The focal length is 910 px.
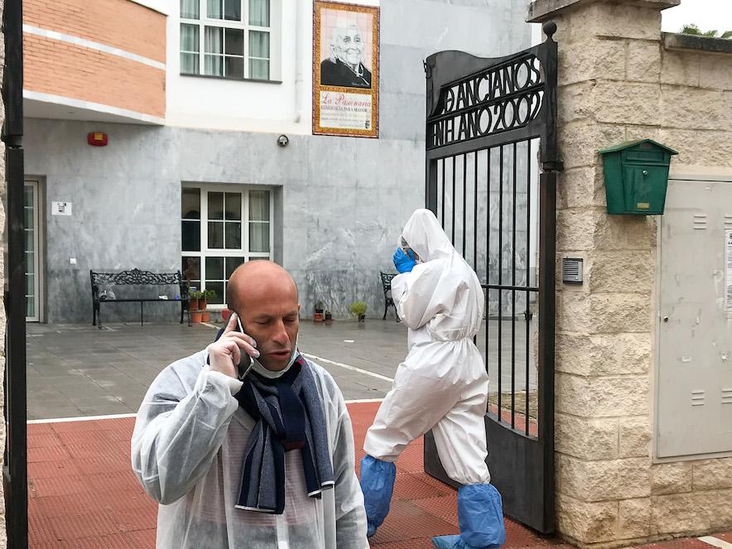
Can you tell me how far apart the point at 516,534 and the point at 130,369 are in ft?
22.3

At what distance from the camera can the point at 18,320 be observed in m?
4.01

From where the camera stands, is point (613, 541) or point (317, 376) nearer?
point (317, 376)

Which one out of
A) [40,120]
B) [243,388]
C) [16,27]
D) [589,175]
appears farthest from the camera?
[40,120]

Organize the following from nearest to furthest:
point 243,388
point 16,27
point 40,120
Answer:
point 243,388 < point 16,27 < point 40,120

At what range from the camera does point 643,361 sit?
5.28 meters

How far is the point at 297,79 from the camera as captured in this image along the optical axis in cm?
1811

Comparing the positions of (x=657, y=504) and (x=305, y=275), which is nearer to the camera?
(x=657, y=504)

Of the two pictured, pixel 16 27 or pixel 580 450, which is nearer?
pixel 16 27

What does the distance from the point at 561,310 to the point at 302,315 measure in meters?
13.8

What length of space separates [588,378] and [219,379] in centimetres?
343

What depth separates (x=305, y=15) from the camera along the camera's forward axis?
17900mm

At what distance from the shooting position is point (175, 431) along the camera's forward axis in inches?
84.3

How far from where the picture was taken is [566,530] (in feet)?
17.3

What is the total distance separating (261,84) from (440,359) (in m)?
13.9

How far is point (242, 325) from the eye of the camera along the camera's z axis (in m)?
2.32

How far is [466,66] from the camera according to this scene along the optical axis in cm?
607

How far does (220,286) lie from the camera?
60.6 feet

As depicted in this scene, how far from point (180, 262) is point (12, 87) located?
13.7 m

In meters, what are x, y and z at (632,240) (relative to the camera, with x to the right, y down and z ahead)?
(1.50, -0.19, 5.23)

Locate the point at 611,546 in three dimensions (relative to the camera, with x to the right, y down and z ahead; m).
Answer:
(1.38, 1.54, 5.24)

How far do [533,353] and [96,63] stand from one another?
28.2 feet

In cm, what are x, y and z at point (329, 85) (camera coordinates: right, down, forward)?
(-74, -379, 1830)
